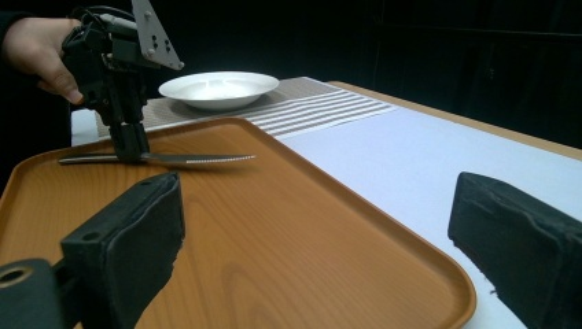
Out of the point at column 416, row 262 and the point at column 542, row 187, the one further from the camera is the point at column 542, row 187.
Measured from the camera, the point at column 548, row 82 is 97 cm away.
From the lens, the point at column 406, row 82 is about 120 cm away.
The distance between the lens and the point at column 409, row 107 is 54 cm.
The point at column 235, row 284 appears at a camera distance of 19 cm.
